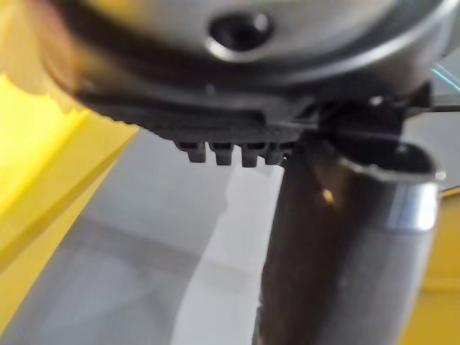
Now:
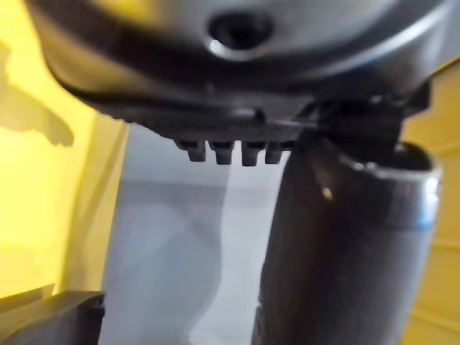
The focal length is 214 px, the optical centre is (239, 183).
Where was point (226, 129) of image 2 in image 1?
on the gripper
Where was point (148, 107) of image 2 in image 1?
on the gripper
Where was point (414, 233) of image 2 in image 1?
moved
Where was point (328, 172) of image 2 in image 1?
on the gripper
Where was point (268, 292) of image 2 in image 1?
on the gripper
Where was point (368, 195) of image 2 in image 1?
on the gripper
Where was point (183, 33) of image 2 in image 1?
moved
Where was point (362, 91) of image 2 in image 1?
on the gripper
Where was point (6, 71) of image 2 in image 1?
out of view
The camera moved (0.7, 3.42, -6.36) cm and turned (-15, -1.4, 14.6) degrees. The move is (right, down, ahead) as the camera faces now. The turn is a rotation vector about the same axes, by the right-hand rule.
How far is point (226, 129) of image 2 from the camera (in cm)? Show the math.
Match in image 1: it moves with the camera, so can't triangulate
Depth ~ 6.3 cm
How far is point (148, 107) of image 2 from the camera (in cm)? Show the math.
Match in image 1: it moves with the camera, so can't triangulate
Depth ~ 5.3 cm
